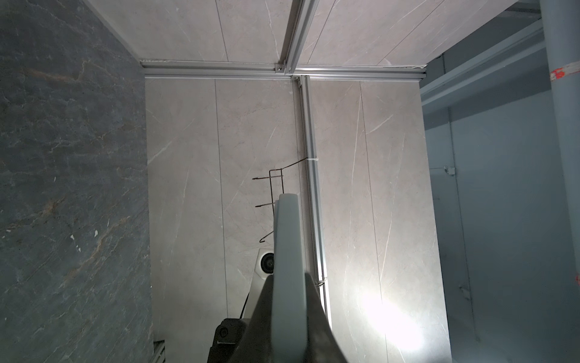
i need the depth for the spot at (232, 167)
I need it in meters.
0.643 m.
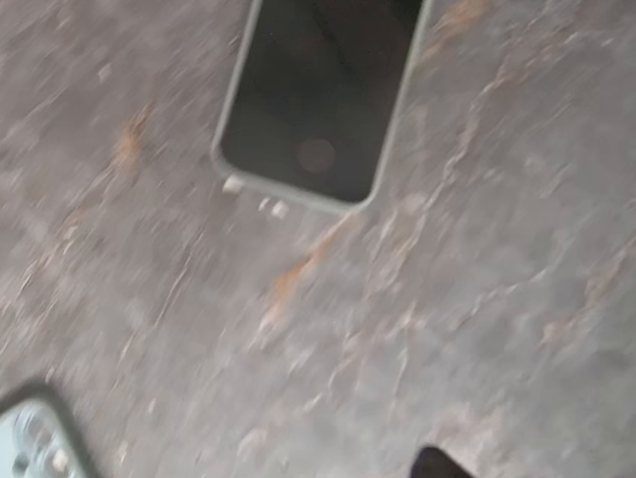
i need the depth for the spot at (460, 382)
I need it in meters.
0.246 m.
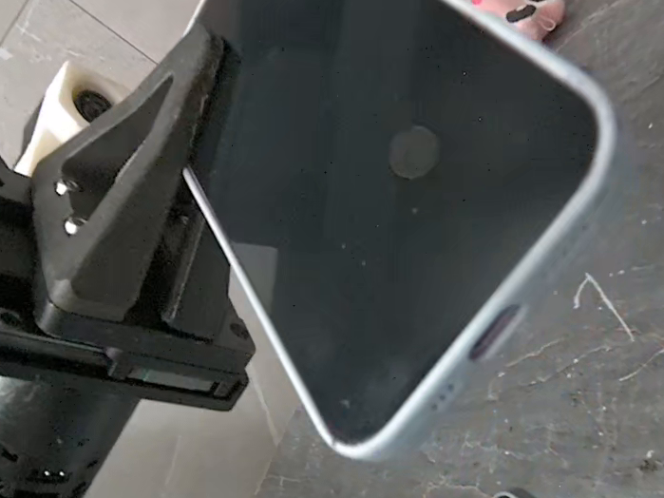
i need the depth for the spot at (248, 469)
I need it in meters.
0.760 m.
